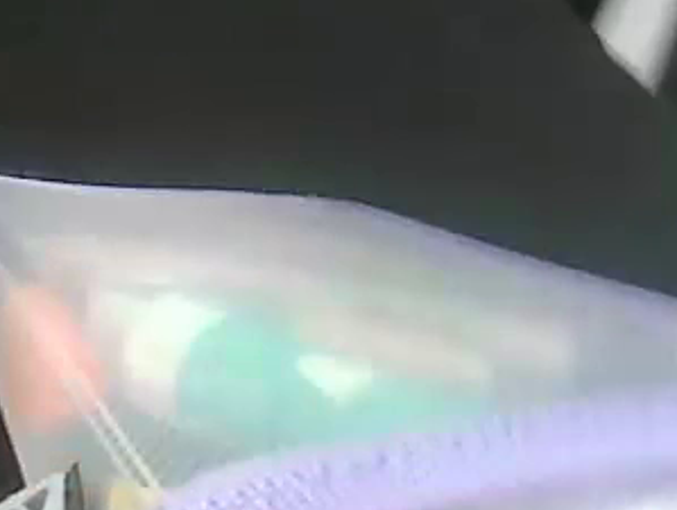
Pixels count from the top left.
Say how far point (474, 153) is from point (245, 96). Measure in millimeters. 102 millimeters
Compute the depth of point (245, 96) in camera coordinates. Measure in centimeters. 38.3 centimeters
